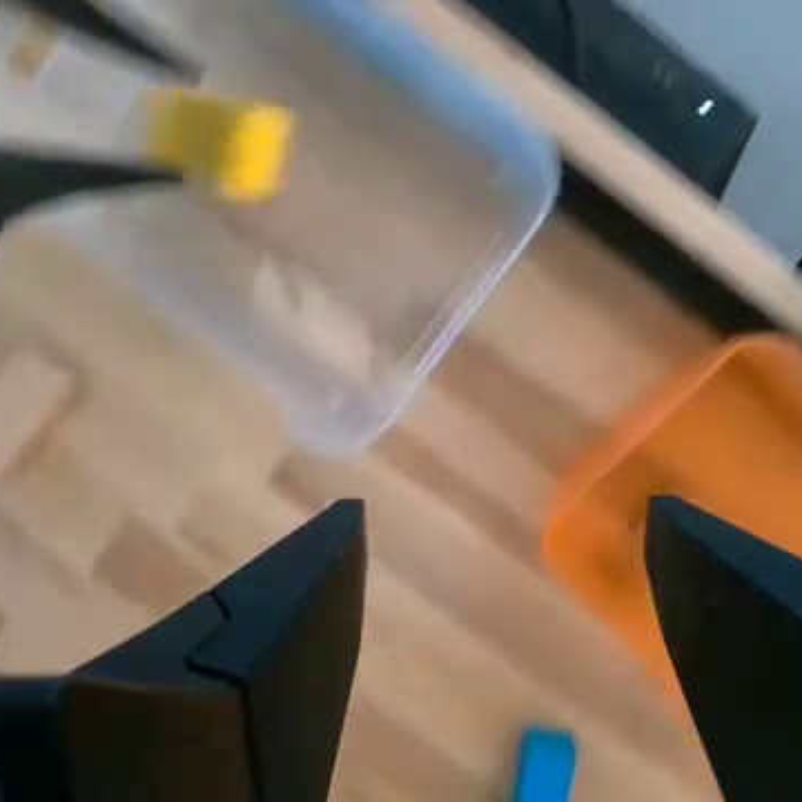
(1) Teleop check — nudging the hand 0.1 meters forward, would it still be short of the orange bin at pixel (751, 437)?
Solution: Yes.
(2) how much do we shift the wrist sideways to center the fingers on the orange bin
(in metres)
Solution: Right 0.14 meters.
